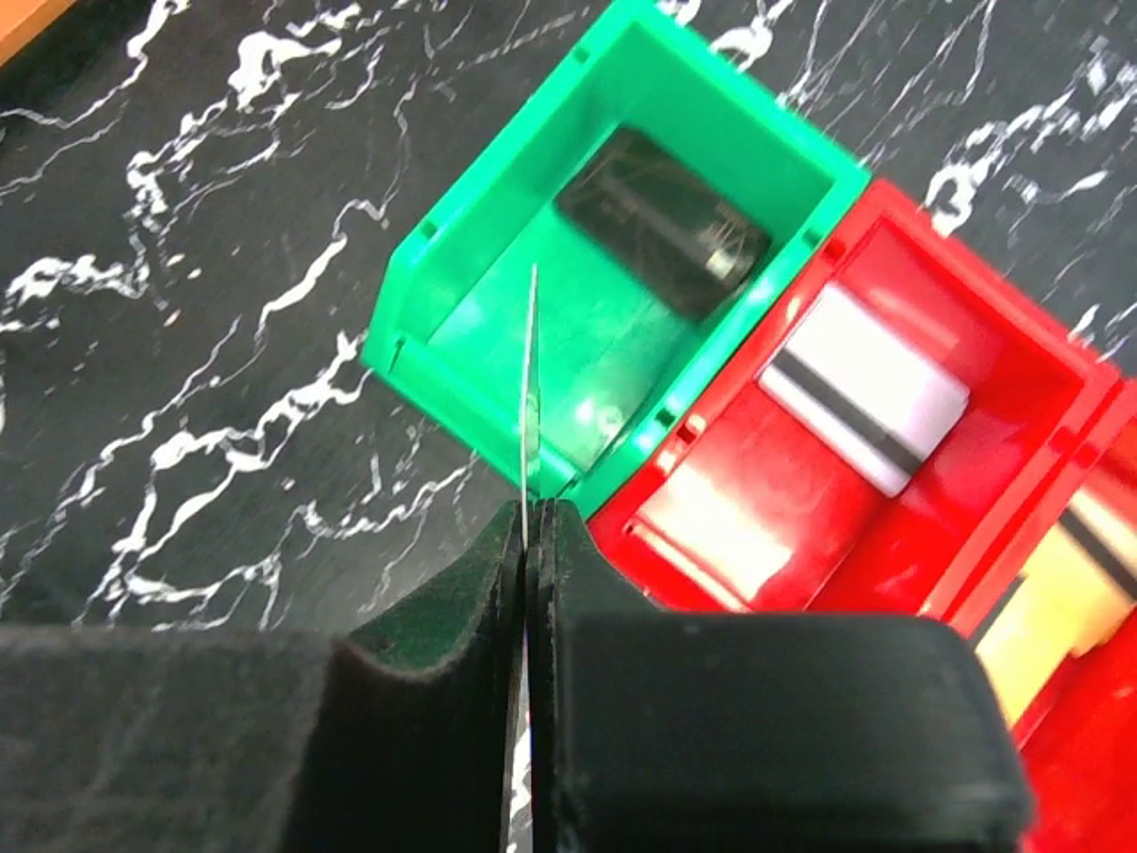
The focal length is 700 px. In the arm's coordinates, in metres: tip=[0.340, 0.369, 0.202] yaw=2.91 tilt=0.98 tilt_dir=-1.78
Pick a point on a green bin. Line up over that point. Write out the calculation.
Green bin: pixel (626, 363)
Where the gripper would land: (556, 506)
Offset right in the picture ~ 0.033 m
Offset up in the picture ~ 0.067 m
Picture right, in the arm's axes = (cos(yaw), sin(yaw)) = (cos(2.91), sin(2.91)) = (-0.973, 0.230)
Picture up, in the arm's axes = (-sin(yaw), cos(yaw)) = (-0.230, -0.973)
Move = offset right * picture right + offset up * picture up = 0.033 * (-0.973, 0.230) + 0.067 * (-0.230, -0.973) = (-0.048, -0.058) m
Target = tip + move = (0.340, 0.369) + (-0.048, -0.058) = (0.292, 0.311) m
Distance to move = sqrt((-0.048)**2 + (-0.058)**2) = 0.075 m
Lined up already (within 0.02 m)? 0.075 >= 0.02, so no
